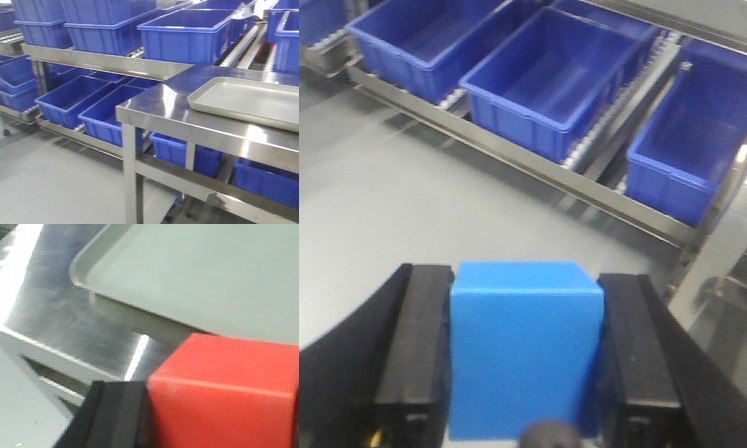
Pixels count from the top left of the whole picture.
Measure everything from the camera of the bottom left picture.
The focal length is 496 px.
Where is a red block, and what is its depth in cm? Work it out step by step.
Pixel: (225, 428)
Edge pixels: (155, 422), (293, 437)
Apparent size = √((293 - 155)² + (437 - 422)²) = 139 px
Real size ≈ 3.0 cm
Distance = focal length × real size / apparent size = 496 × 3.0 / 139 = 10.7 cm
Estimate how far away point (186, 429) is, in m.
0.11
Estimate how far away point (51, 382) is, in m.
0.44
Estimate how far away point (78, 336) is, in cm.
38.2
